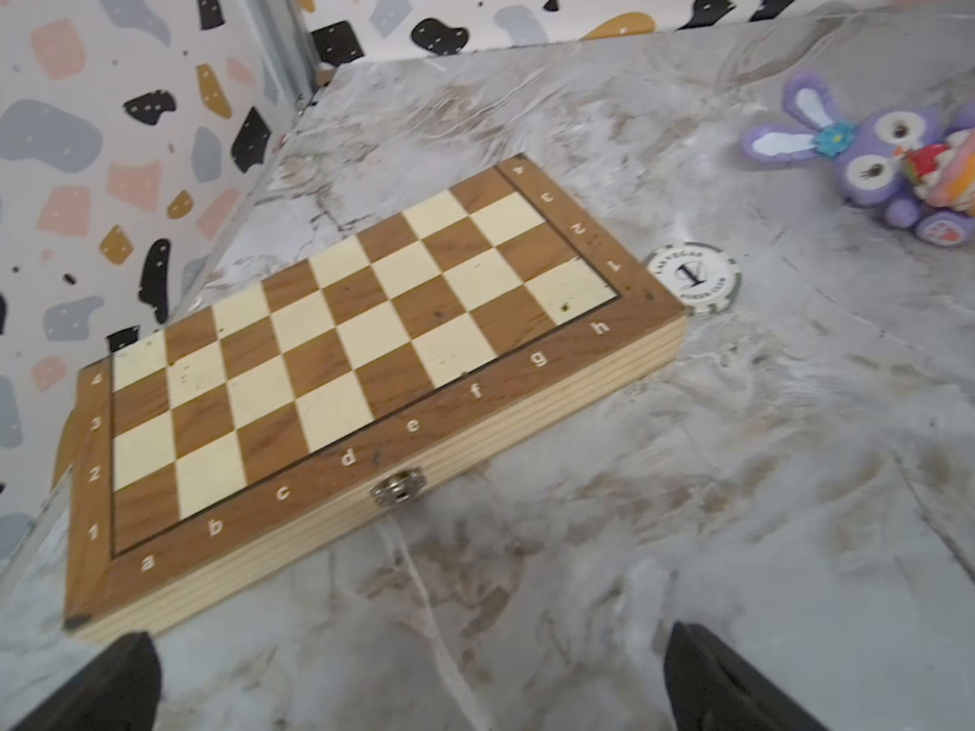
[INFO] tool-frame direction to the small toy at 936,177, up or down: up
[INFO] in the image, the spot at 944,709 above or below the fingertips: below
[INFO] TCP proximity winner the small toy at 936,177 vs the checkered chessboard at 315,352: checkered chessboard
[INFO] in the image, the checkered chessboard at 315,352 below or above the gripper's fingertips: above
